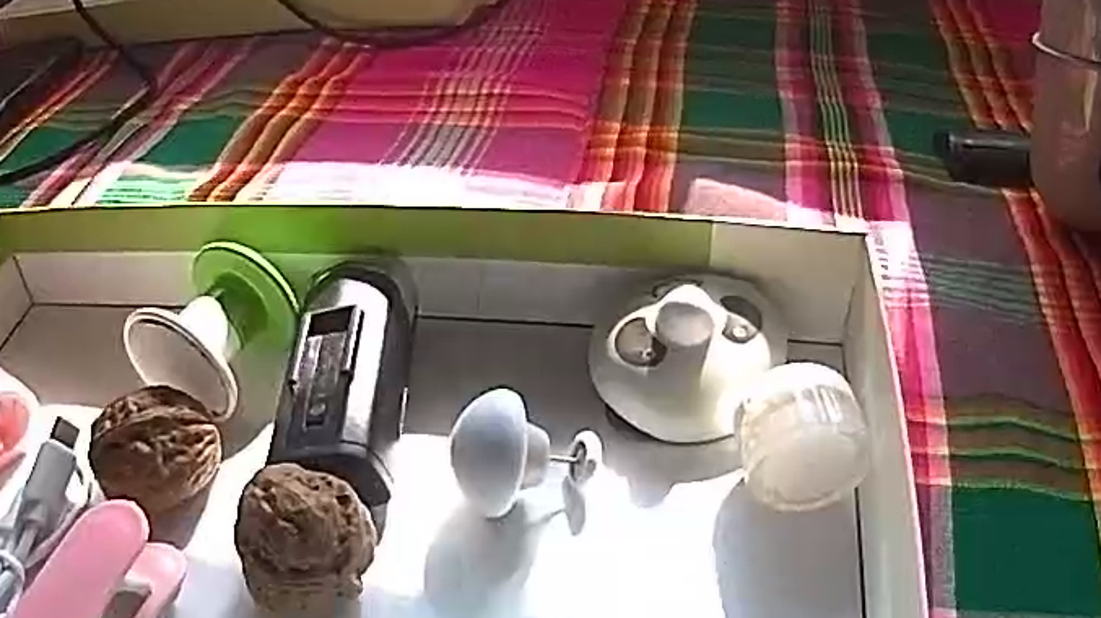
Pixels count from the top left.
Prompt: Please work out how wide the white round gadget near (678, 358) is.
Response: 42 millimetres

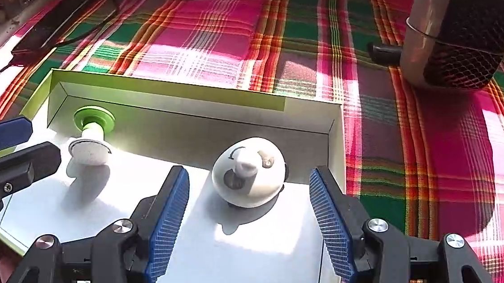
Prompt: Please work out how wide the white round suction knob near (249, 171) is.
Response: 46 millimetres

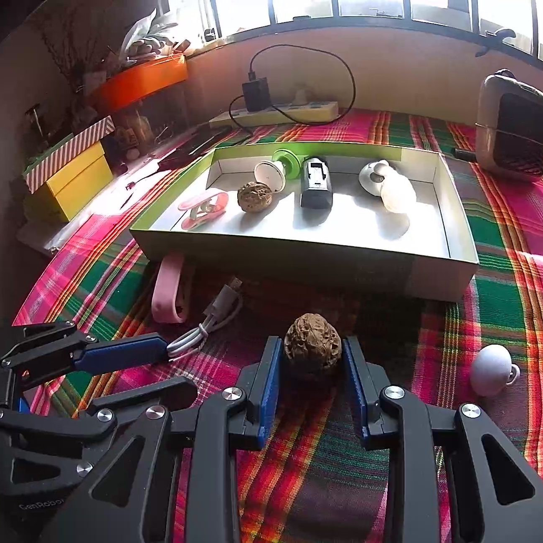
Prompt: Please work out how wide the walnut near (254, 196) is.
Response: 29 millimetres

